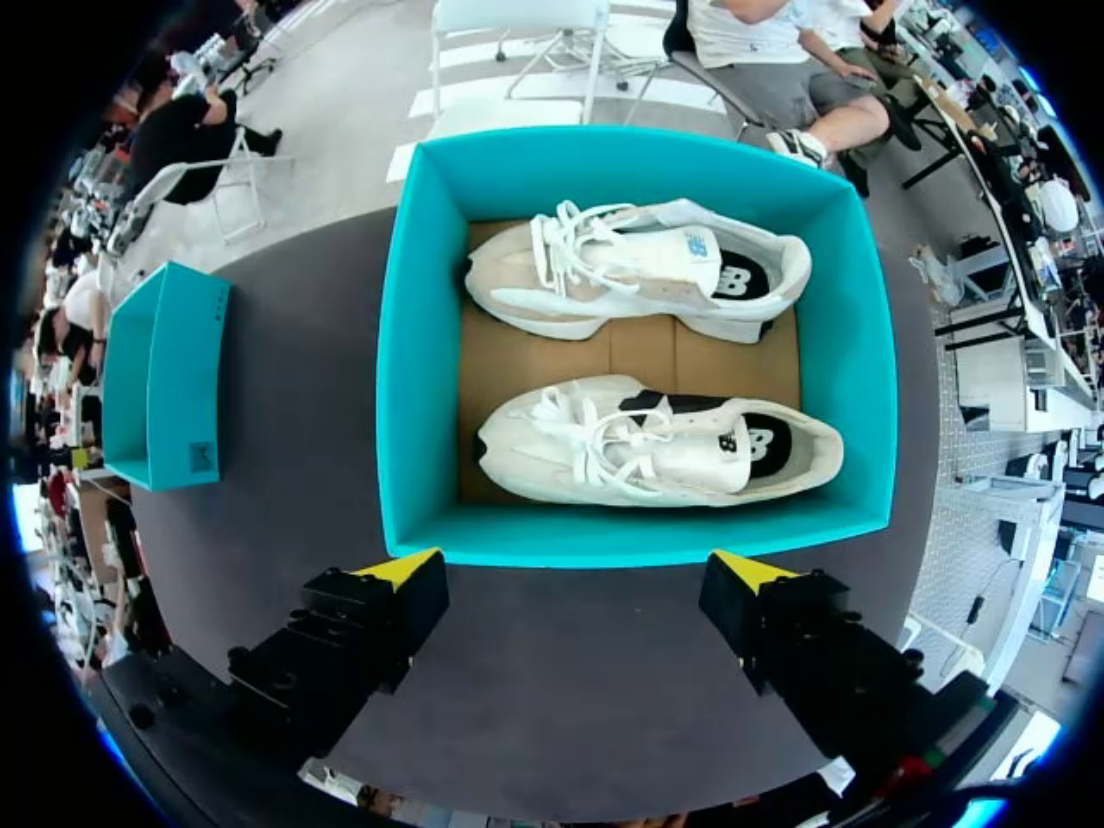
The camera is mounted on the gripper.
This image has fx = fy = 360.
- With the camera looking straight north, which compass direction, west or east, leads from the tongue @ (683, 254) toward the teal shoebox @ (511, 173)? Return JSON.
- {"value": "west"}
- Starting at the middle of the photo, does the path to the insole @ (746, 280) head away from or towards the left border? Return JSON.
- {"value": "away from"}
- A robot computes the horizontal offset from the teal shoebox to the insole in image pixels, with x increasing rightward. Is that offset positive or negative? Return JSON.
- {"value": "positive"}
